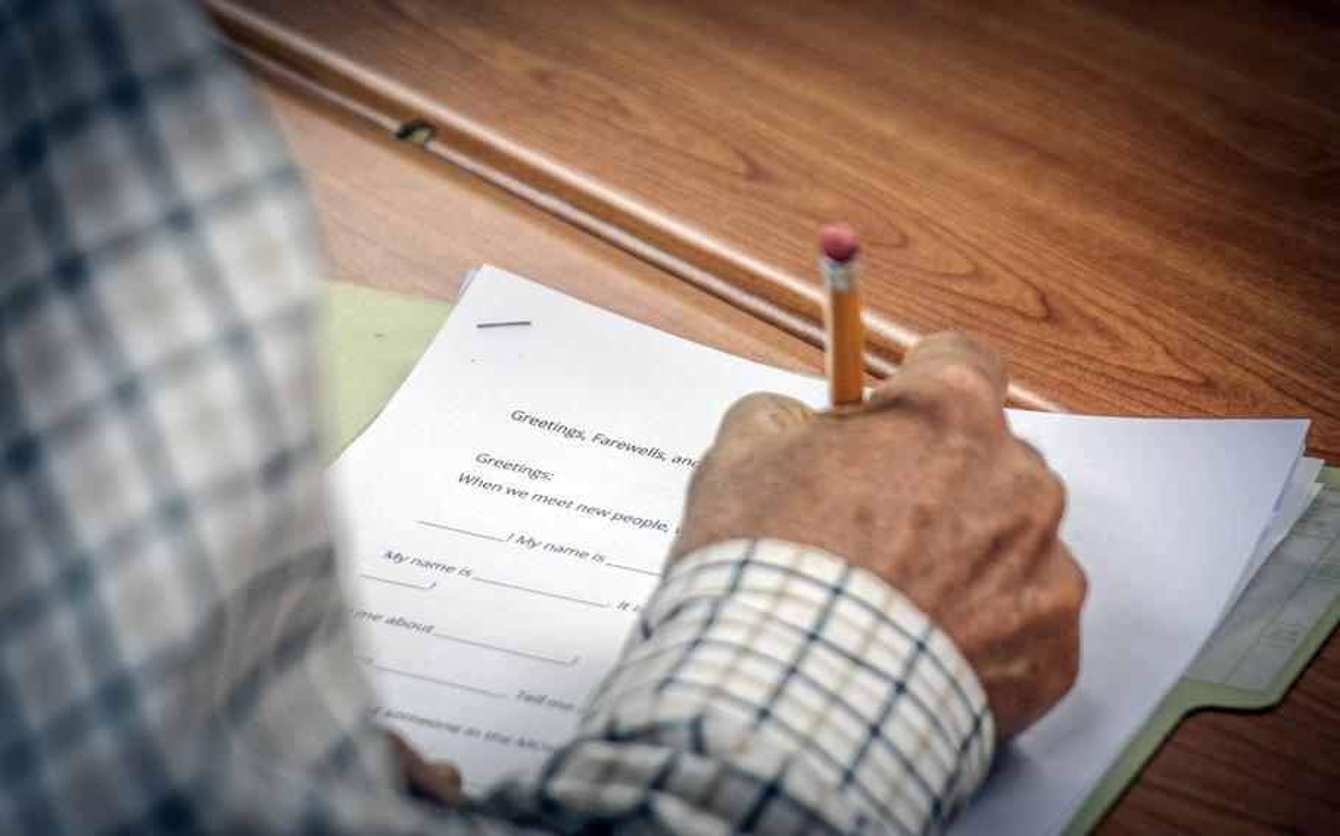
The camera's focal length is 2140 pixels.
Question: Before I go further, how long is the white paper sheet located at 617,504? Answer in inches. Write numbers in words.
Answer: ten inches

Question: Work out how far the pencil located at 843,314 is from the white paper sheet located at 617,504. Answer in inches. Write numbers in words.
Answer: four inches

